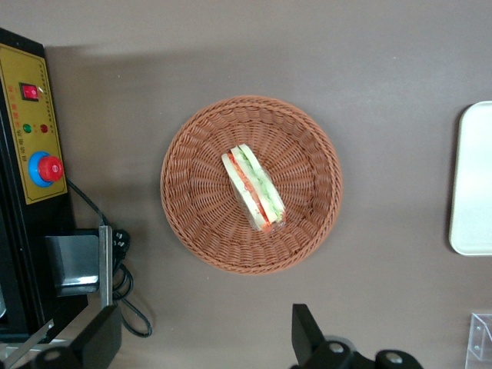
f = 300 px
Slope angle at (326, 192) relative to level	65 degrees
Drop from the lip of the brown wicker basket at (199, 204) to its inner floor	1.6in
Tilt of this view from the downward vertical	10 degrees
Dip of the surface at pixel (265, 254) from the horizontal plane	51 degrees
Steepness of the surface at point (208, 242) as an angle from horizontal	54 degrees
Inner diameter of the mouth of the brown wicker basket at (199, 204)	10.8in
